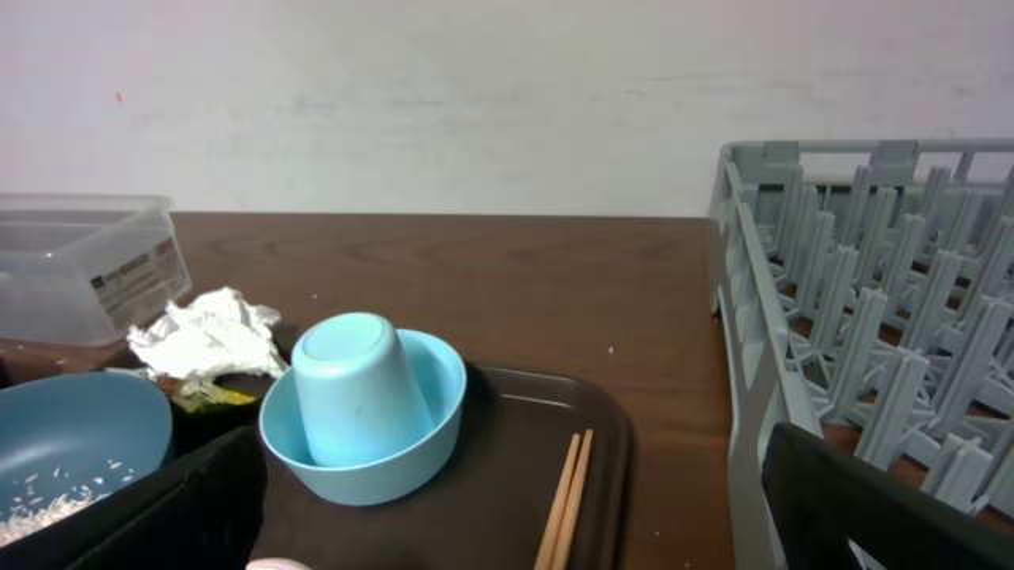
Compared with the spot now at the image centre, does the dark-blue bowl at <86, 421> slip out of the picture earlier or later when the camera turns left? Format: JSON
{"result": "later"}
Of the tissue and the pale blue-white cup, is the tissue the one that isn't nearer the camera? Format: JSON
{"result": "yes"}
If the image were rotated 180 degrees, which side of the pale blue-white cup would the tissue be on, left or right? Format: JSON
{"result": "right"}
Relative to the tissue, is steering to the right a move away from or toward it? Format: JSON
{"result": "away from"}
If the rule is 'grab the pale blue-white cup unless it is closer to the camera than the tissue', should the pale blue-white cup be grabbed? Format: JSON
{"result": "no"}
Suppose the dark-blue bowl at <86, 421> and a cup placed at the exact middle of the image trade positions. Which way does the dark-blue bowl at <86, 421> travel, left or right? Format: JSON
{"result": "right"}
